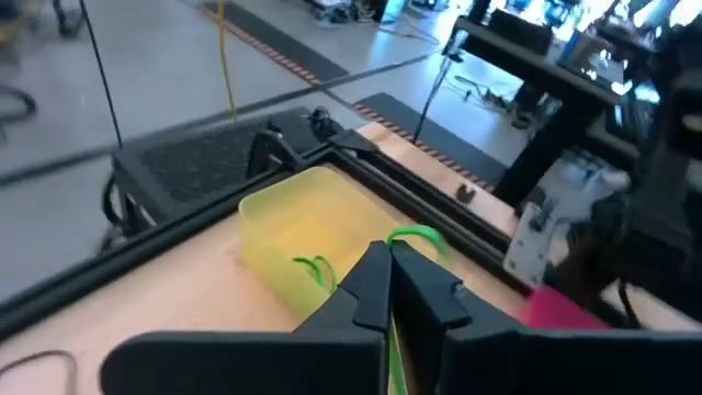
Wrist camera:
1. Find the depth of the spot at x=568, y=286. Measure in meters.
About 0.410m from the camera.
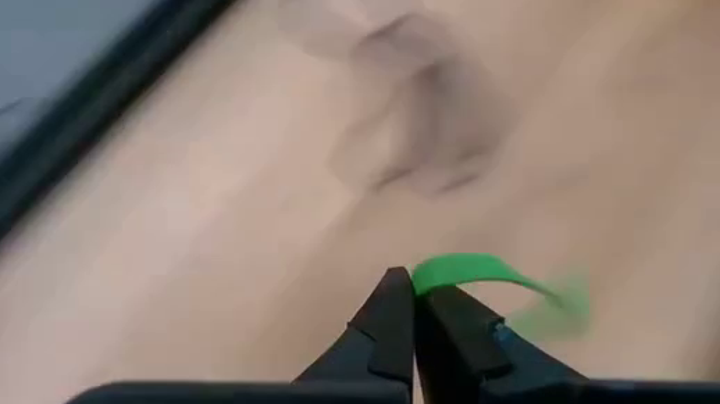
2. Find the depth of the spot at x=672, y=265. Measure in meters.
About 0.233m from the camera.
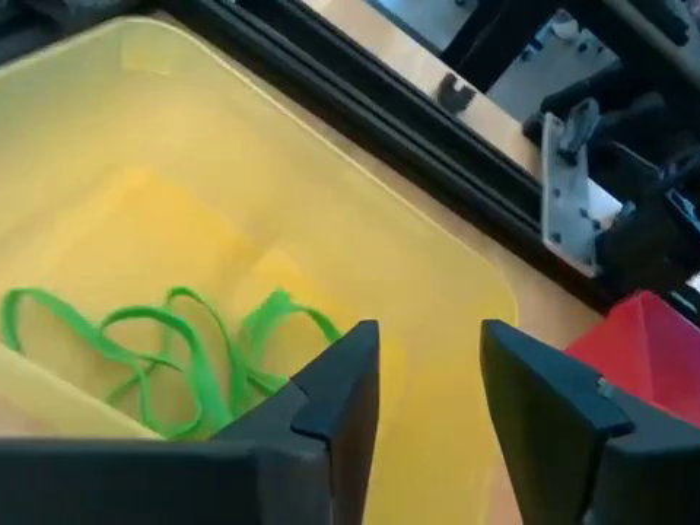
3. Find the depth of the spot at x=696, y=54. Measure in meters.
About 0.778m from the camera.
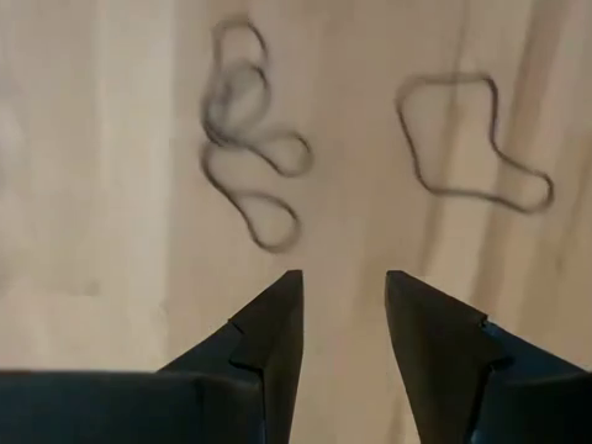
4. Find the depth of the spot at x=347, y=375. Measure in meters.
About 0.323m from the camera.
